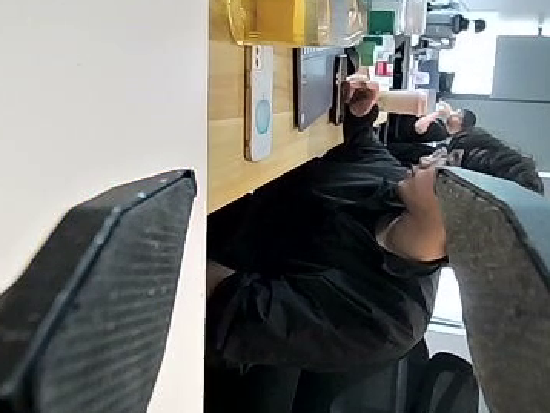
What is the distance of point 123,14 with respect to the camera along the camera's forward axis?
0.314m

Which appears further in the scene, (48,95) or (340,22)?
(340,22)

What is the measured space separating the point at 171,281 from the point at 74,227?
1.06 inches

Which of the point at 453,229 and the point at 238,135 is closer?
the point at 453,229

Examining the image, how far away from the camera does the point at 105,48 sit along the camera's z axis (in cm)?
30.1

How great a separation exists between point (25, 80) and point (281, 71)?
0.472m

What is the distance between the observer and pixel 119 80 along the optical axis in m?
0.318

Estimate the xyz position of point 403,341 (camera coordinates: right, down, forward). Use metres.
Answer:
(0.240, 0.250, 0.879)

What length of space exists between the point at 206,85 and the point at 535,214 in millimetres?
401

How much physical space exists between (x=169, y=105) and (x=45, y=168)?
0.131 meters

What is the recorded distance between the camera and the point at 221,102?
505 mm

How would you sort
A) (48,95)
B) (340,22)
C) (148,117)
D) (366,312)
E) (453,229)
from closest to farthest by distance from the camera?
(453,229)
(48,95)
(148,117)
(340,22)
(366,312)

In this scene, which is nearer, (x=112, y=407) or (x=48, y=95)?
(x=112, y=407)

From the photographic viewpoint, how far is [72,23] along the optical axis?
27.3 cm

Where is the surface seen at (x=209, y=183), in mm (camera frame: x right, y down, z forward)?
(-68, -25, 499)

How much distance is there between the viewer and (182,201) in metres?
0.098

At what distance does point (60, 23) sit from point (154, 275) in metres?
0.235

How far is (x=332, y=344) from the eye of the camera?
0.865 metres

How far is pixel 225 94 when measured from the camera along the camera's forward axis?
20.12 inches

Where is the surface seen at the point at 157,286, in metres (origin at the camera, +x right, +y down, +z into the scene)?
(-0.021, 0.014, 0.087)

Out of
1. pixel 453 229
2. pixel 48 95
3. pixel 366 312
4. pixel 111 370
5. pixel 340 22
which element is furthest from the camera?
pixel 366 312

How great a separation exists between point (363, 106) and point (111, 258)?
41.77 inches

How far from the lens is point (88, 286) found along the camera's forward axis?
0.064 meters
